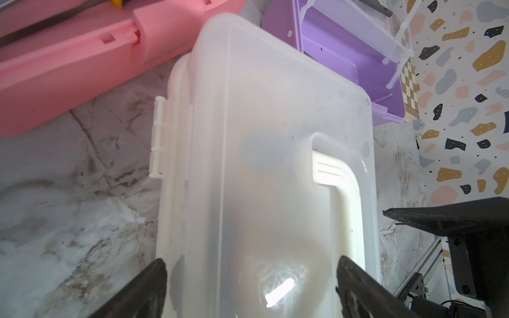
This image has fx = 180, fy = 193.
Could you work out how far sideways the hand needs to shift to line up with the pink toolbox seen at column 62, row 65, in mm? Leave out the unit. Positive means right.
-98
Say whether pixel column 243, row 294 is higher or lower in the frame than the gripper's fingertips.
lower
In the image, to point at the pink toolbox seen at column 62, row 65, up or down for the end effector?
up
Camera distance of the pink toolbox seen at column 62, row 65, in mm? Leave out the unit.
93
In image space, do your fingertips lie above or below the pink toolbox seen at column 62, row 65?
below
